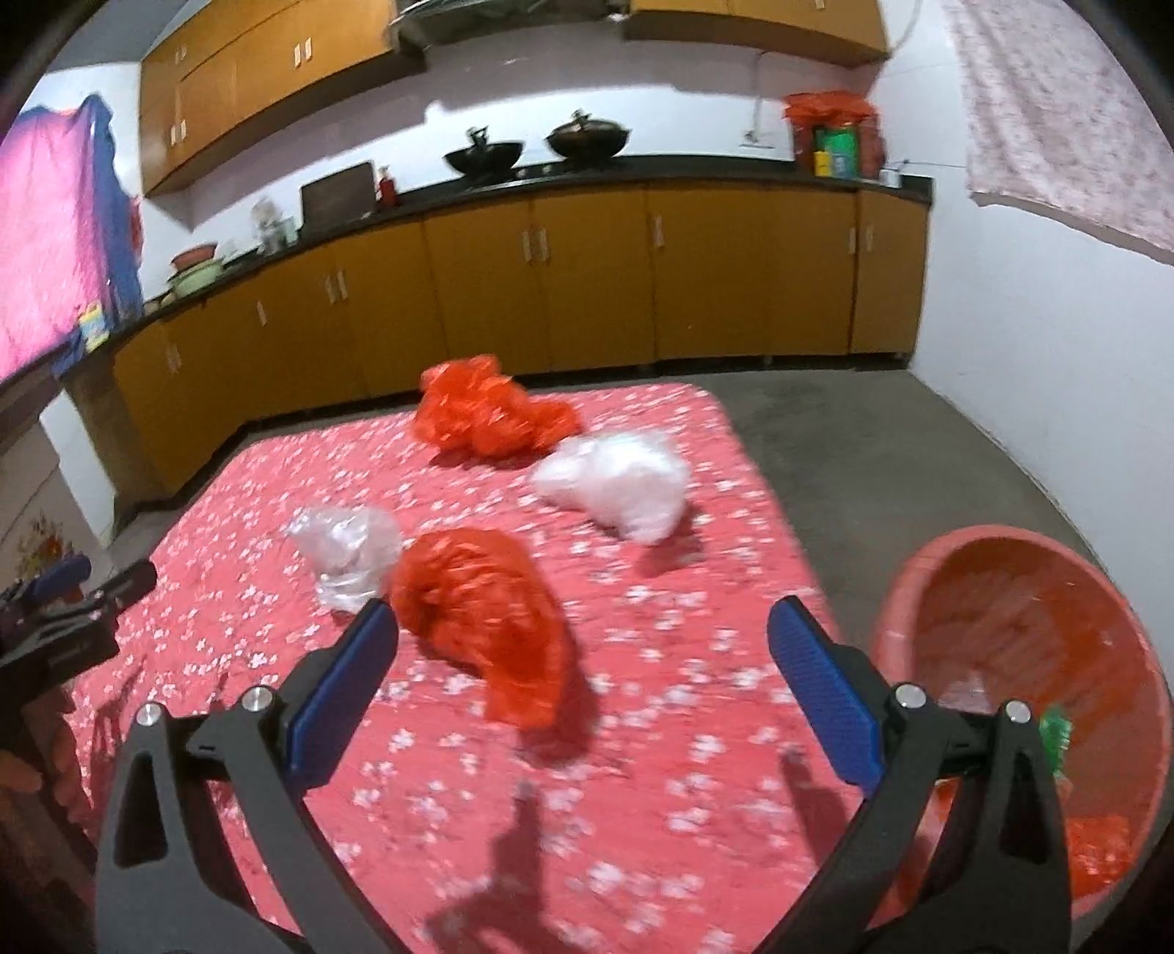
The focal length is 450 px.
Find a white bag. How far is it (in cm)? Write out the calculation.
Pixel: (629, 478)
Edges: (594, 519), (636, 432)
Apparent span = √((636 − 594)² + (519 − 432)²) = 97 px
Actual span ≈ 5.4 cm
Depth = focal length × actual span ÷ apparent span = 450 × 5.4 ÷ 97 = 25.1 cm
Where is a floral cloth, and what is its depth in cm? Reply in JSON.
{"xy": [682, 803], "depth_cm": 13.4}
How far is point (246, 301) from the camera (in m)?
1.370
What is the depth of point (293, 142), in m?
1.404
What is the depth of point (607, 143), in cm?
130.5
